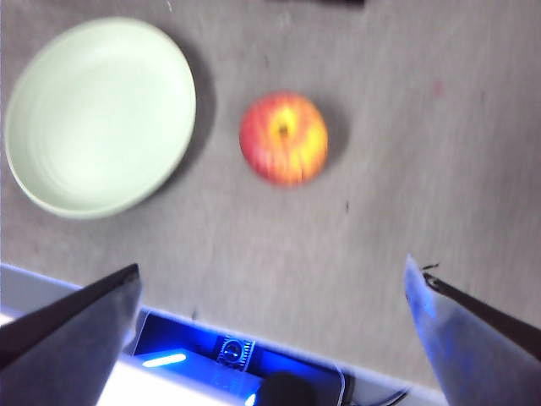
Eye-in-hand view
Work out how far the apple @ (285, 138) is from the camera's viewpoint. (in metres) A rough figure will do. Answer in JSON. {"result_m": 0.29}
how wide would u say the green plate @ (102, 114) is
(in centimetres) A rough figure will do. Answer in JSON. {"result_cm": 20}
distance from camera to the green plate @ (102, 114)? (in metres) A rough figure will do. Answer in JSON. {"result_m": 0.39}
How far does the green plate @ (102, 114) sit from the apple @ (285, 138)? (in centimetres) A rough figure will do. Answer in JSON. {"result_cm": 21}
